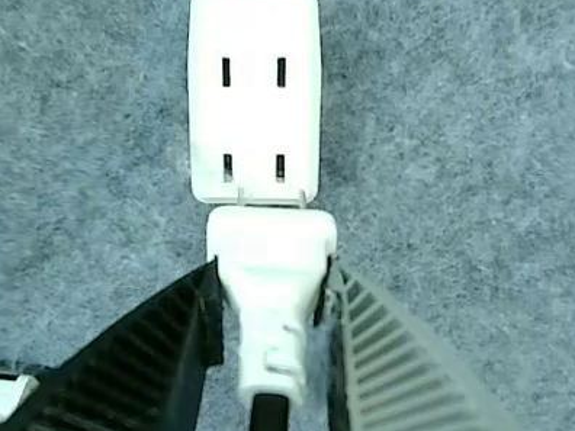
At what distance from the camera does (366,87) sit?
16.6 cm

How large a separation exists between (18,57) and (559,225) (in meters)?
0.151

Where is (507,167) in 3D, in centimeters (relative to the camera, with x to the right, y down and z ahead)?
(5.8, -1.3, 17.6)

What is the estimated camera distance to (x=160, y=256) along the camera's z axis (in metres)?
0.189

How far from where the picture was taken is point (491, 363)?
0.679ft

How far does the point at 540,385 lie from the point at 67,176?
15.7cm

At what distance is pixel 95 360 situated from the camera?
103 mm

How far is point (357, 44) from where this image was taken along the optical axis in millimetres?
161

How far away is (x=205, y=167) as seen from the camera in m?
0.139

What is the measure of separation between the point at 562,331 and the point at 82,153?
14.9cm

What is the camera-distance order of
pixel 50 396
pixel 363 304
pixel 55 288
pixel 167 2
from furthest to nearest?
pixel 55 288
pixel 167 2
pixel 363 304
pixel 50 396

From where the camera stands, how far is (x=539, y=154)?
17.5cm

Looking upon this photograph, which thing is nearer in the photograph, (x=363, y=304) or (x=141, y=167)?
(x=363, y=304)

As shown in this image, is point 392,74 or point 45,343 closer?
point 392,74

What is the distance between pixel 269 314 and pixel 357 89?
7.0 cm

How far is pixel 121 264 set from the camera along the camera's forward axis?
0.190 metres

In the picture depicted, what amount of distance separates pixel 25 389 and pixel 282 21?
138mm

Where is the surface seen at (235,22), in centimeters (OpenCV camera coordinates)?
(-1.0, -3.9, 13.1)

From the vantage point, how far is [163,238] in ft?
0.611

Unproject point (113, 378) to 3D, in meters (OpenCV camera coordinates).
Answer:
(-0.026, 0.025, 0.100)

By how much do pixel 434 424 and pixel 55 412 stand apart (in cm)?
5.2

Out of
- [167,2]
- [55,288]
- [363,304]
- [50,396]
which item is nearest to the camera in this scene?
[50,396]

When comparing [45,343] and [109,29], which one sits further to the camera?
[45,343]
